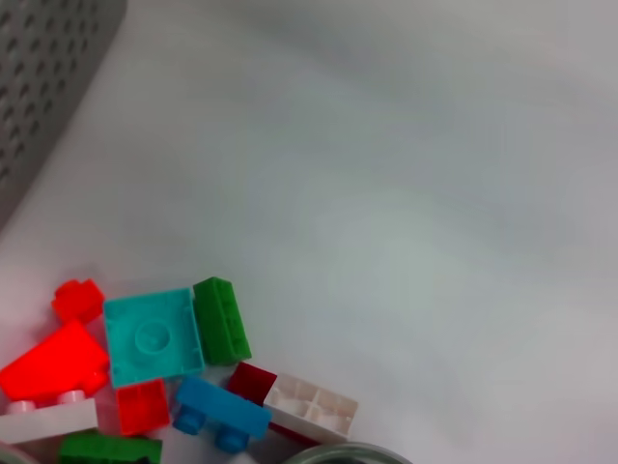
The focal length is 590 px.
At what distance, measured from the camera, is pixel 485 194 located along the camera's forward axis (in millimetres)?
288

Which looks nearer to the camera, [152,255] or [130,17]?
[152,255]

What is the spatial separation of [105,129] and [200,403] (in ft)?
0.412

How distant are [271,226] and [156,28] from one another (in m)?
0.112

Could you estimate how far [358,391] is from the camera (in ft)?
0.762

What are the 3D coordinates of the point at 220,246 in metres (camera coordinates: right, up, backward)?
(-0.034, -0.005, -0.242)

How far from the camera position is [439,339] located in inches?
9.83

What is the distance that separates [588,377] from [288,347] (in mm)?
136

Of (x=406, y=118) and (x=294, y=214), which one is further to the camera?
(x=406, y=118)

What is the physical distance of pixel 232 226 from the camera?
0.810ft

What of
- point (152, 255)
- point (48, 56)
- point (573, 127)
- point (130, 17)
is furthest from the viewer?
point (573, 127)

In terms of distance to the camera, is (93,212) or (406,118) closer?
(93,212)

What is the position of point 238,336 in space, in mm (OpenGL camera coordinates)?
(-24, -38, -221)

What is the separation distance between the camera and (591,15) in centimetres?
37.3

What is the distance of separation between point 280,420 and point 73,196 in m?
0.119

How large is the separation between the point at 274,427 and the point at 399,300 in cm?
7.6

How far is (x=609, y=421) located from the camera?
0.254 m

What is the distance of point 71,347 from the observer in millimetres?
201

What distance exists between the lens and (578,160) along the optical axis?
0.315 m

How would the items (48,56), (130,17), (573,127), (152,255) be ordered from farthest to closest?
(573,127) > (130,17) > (152,255) > (48,56)

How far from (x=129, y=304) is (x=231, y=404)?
0.182ft

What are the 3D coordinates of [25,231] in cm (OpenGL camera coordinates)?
(-10.5, 0.2, -22.5)

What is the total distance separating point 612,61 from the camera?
35.9cm
